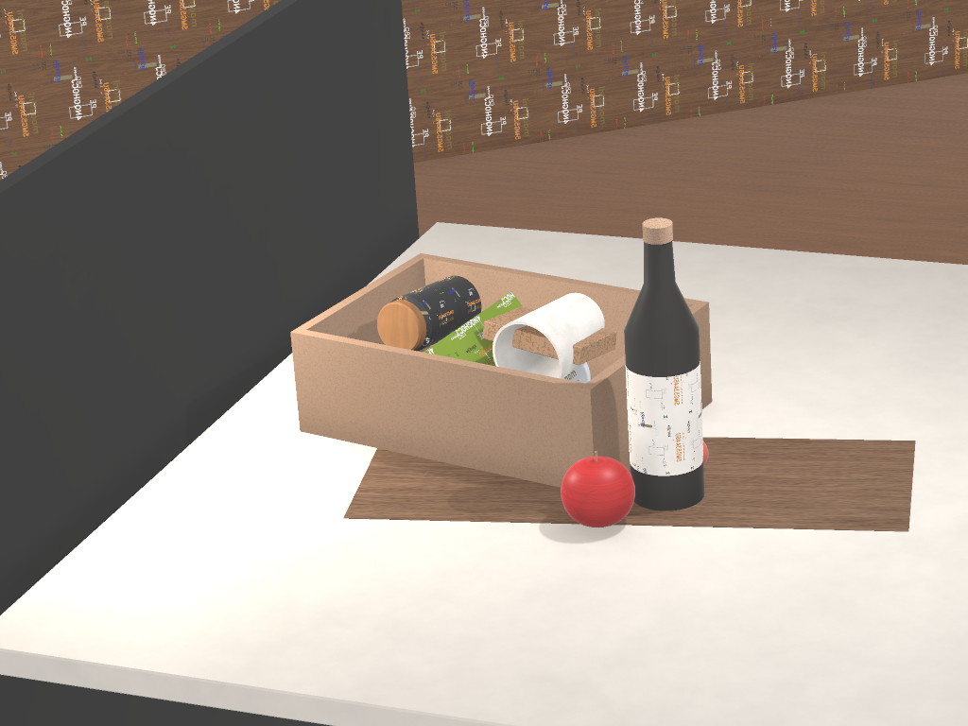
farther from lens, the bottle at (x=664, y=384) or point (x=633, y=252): point (x=633, y=252)
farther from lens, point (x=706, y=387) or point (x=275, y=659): point (x=706, y=387)
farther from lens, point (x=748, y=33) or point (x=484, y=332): point (x=748, y=33)
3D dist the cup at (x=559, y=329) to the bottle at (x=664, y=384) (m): 0.20
